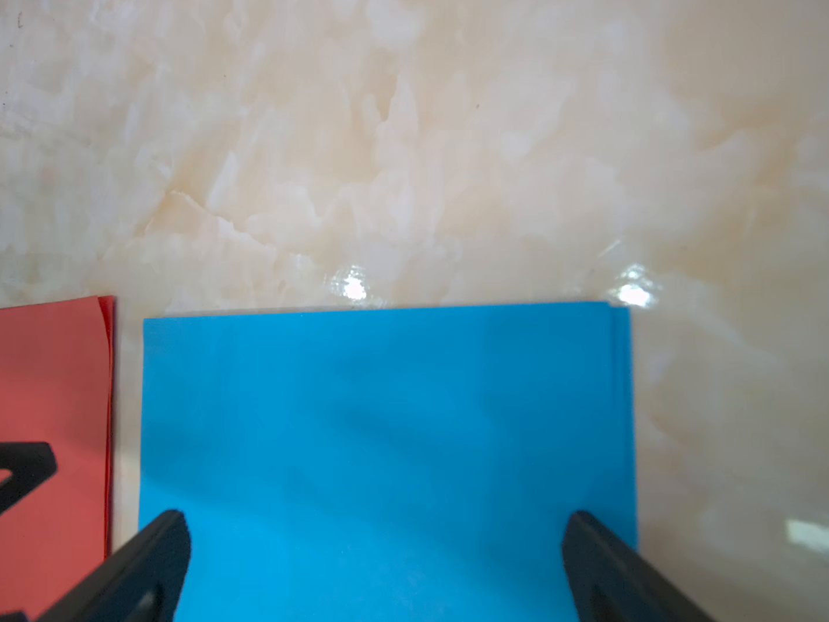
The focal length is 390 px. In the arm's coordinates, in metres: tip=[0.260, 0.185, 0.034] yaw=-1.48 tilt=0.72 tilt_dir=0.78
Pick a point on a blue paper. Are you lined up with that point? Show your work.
Blue paper: pixel (379, 455)
Spot straight below the gripper: (419, 509)
Gap right in the image: about -0.013 m
Gap up in the image: about 0.013 m
Image right, in the arm's axes = (cos(yaw), sin(yaw)) = (cos(-1.48), sin(-1.48)) = (0.091, -0.996)
Image up, in the arm's axes = (-sin(yaw), cos(yaw)) = (0.996, 0.091)
Move = gap right * image right + gap up * image up = -0.013 * (0.091, -0.996) + 0.013 * (0.996, 0.091) = (0.012, 0.014) m
New position = tip + move = (0.260, 0.185) + (0.012, 0.014) = (0.272, 0.199) m
Length of the move = sqrt(0.012^2 + 0.014^2) = 0.018 m
Lined up (within 0.02 m)? 0.018 < 0.02, so yes
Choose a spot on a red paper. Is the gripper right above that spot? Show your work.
Red paper: pixel (41, 380)
Spot straight below the gripper: (419, 509)
Gap right in the image: about -0.247 m
Gap up in the image: about 0.025 m
Image right, in the arm's axes = (cos(yaw), sin(yaw)) = (cos(-1.48), sin(-1.48)) = (0.091, -0.996)
Image up, in the arm's axes = (-sin(yaw), cos(yaw)) = (0.996, 0.091)
Move = gap right * image right + gap up * image up = -0.247 * (0.091, -0.996) + 0.025 * (0.996, 0.091) = (0.002, 0.248) m
New position = tip + move = (0.260, 0.185) + (0.002, 0.248) = (0.262, 0.433) m
Length of the move = sqrt(0.002^2 + 0.248^2) = 0.248 m
Lined up (within 0.02 m)? 0.248 >= 0.02, so no
